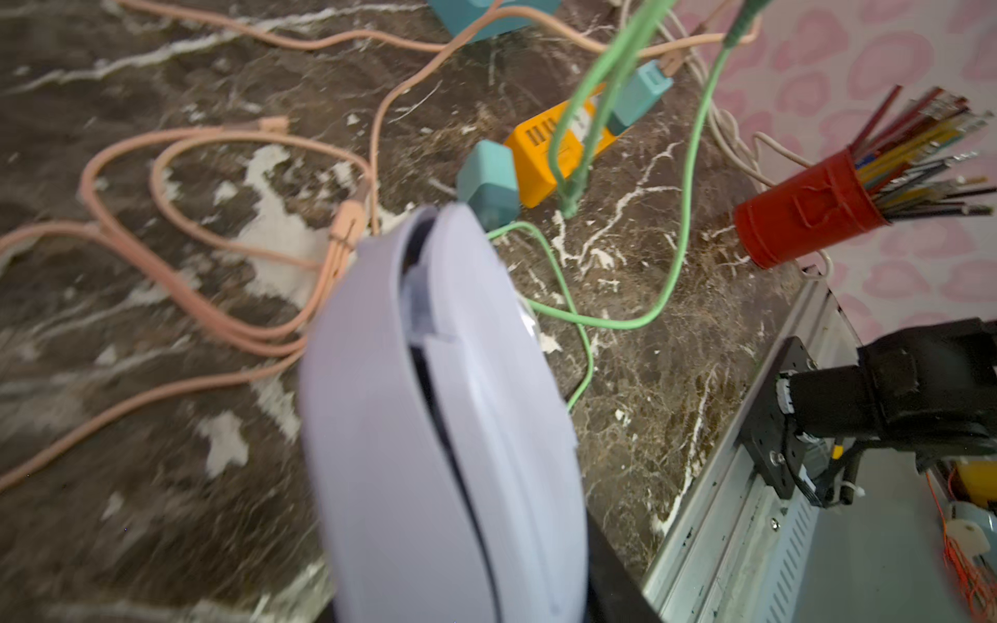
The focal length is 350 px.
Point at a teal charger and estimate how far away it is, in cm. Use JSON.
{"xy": [486, 178], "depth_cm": 20.7}
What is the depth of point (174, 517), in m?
0.134
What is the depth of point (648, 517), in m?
0.247
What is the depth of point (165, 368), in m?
0.145
